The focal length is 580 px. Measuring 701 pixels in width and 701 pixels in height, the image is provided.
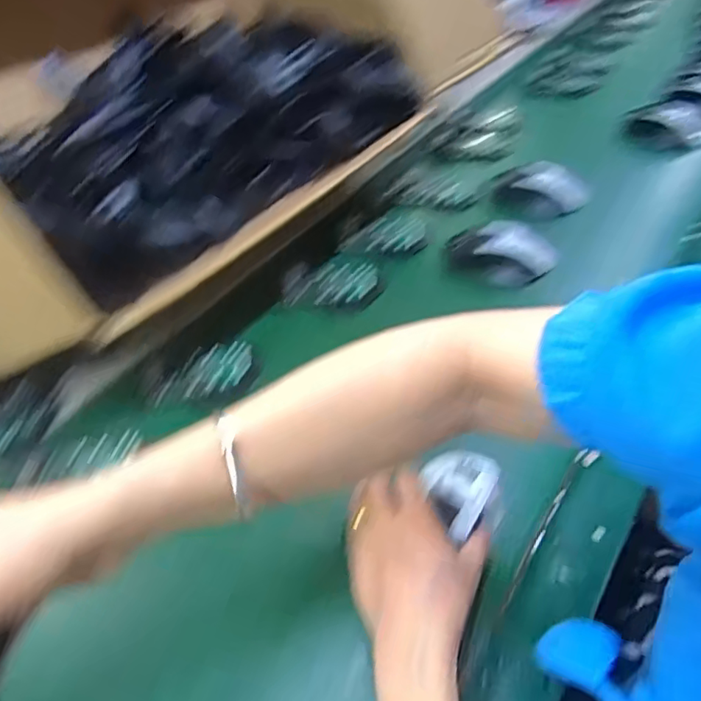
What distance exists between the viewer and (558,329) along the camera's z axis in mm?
284

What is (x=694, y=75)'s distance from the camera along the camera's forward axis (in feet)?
3.12

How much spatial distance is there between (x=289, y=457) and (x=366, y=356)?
0.227ft

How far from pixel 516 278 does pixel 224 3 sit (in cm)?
54.9

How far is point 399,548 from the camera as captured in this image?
370 millimetres

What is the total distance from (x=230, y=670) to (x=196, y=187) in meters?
0.48

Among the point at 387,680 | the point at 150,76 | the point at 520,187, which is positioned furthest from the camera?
the point at 520,187

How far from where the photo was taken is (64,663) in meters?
0.37

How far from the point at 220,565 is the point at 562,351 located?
0.30 m

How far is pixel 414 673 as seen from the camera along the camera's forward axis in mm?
320

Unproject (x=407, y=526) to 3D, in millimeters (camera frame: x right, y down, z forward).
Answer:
(37, 115, 379)

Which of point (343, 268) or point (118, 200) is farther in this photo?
point (343, 268)

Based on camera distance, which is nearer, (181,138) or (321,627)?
(321,627)

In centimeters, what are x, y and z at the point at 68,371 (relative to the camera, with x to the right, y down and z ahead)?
(-26.1, 1.9, 53.6)

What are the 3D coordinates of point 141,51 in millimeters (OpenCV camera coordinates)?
(-234, -334, 647)

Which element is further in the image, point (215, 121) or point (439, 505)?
point (215, 121)

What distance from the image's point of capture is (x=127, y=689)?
0.38 m

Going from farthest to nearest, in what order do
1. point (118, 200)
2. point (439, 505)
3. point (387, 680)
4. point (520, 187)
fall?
point (520, 187) > point (118, 200) > point (439, 505) > point (387, 680)

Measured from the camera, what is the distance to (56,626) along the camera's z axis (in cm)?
38.0

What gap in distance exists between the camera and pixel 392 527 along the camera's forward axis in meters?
0.38

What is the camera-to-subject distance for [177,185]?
2.079 feet

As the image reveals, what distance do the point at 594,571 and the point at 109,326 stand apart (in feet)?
1.35

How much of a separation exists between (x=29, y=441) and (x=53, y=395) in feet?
0.15
